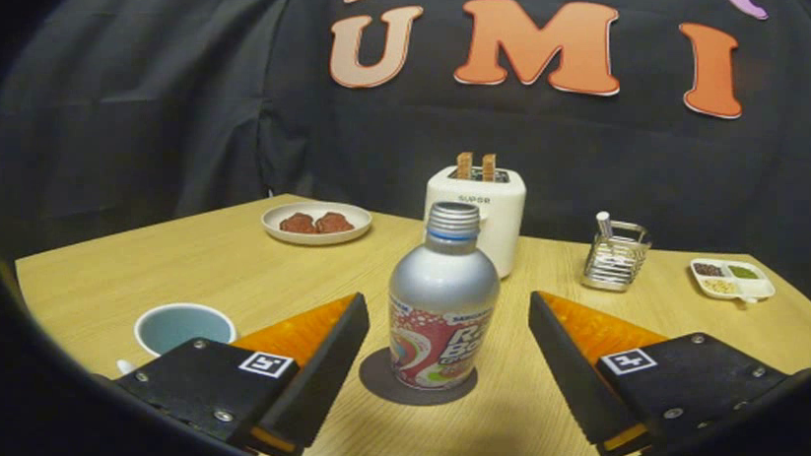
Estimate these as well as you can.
Input: What's the minimum gripper opening that fits around the silver bottle at pixel (441, 299) (millimetres)? Use a full sentence.
Output: In reality, the silver bottle at pixel (441, 299) is 67 millimeters wide.
Input: Which object lies further away from the lens, the white toaster at pixel (490, 215) or the plate at pixel (317, 223)? Use a full sentence.
Output: Comparing the white toaster at pixel (490, 215) with the plate at pixel (317, 223), the object at greater depth is the plate.
Input: Need the farther of the dark round coaster at pixel (405, 392) and the silver bottle at pixel (441, 299) from the camera. Use a full sentence.
Output: Between the dark round coaster at pixel (405, 392) and the silver bottle at pixel (441, 299), the greater distance from the camera belongs to the dark round coaster.
